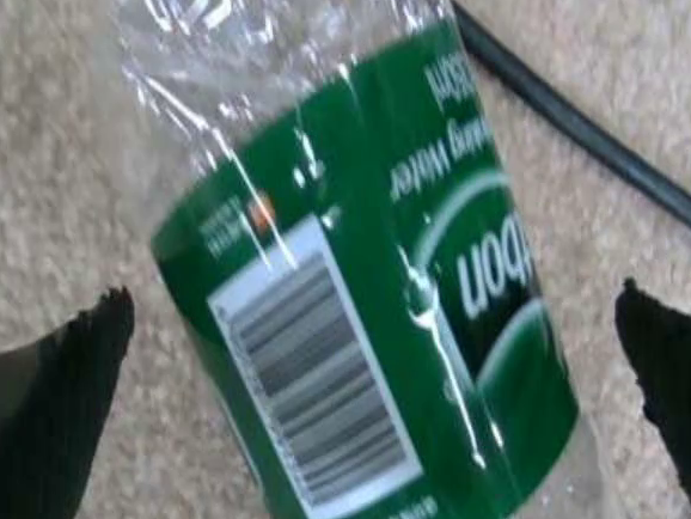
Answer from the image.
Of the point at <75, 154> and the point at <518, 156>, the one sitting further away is the point at <518, 156>.
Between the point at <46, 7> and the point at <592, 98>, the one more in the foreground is the point at <46, 7>.
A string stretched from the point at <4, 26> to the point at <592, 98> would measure 0.149 m.
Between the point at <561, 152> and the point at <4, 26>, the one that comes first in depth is the point at <4, 26>.
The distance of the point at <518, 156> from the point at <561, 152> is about 0.013 m.
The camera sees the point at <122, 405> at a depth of 0.126 m.
